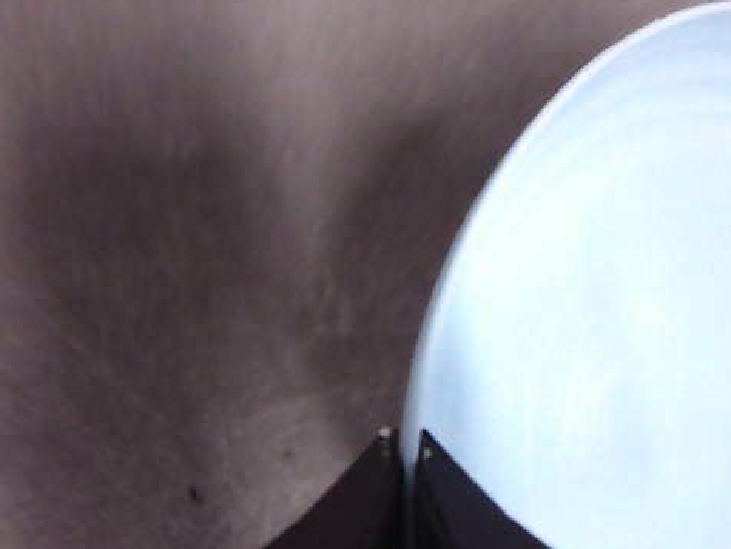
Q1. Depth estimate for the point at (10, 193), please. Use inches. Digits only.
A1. 8.7

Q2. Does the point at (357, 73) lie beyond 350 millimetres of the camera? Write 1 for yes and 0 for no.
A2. 0

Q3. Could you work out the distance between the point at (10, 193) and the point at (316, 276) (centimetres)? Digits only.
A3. 9.5

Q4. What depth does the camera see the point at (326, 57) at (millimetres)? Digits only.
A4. 253

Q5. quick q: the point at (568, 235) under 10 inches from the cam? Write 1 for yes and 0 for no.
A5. 1

